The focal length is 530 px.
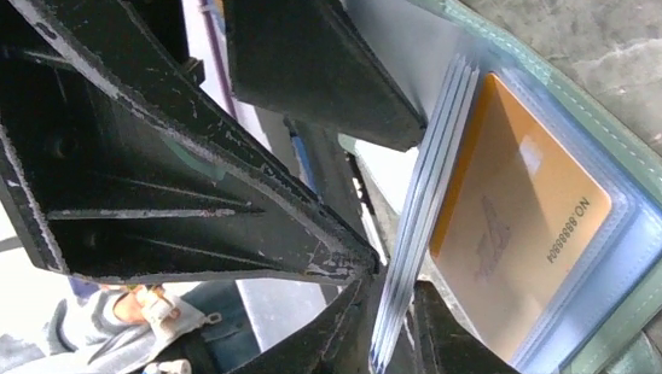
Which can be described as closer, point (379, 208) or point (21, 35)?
point (21, 35)

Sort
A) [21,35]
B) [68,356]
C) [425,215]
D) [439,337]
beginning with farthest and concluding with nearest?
[68,356]
[425,215]
[21,35]
[439,337]

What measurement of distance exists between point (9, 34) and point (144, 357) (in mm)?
1043

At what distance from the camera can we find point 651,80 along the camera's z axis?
10.8cm

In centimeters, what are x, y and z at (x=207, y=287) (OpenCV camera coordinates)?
(-25.9, 21.7, 115.6)

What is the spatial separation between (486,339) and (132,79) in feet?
0.48

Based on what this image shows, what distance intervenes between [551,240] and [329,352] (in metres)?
0.09

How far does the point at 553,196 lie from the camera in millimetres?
138

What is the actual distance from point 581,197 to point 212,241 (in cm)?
10.2

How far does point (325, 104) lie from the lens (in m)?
0.20

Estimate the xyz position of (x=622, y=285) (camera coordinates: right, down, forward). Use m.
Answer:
(0.074, 0.025, 0.123)

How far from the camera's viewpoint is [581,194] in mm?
129

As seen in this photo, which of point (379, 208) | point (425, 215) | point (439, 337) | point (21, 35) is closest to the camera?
point (439, 337)

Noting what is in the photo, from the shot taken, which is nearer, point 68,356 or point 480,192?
point 480,192

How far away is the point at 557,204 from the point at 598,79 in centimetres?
3.5

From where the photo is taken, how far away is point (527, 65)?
14.0 cm

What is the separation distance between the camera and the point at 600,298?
0.13 meters

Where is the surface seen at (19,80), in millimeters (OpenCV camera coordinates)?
(-64, -22, 121)

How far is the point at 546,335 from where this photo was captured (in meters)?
0.15

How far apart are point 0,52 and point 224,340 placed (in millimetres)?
1021

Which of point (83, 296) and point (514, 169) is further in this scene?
point (83, 296)

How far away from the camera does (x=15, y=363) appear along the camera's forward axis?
1.08 metres

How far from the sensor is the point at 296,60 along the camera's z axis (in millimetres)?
193
